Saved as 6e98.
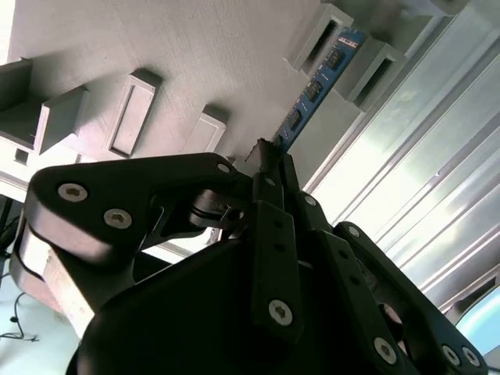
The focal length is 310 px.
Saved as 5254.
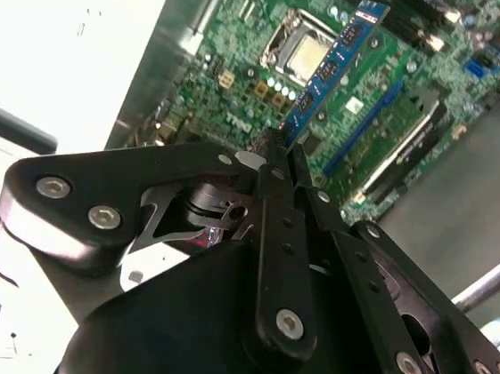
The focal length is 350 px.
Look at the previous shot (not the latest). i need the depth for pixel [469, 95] 20.1 centimeters.
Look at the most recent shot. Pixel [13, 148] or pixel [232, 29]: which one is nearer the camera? Pixel [13, 148].
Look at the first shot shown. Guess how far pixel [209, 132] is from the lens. 19.7 centimeters.
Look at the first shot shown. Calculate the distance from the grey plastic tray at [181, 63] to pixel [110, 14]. 4.5 centimeters.
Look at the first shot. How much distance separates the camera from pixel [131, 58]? 18.4 centimeters.
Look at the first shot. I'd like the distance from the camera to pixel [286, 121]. 16.7 centimeters.
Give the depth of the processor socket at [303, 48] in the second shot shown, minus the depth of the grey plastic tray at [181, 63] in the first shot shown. 10.5 centimeters.
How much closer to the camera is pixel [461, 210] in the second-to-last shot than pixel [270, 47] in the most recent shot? 4.9 centimeters.
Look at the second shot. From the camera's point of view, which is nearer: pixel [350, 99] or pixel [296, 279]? Pixel [296, 279].
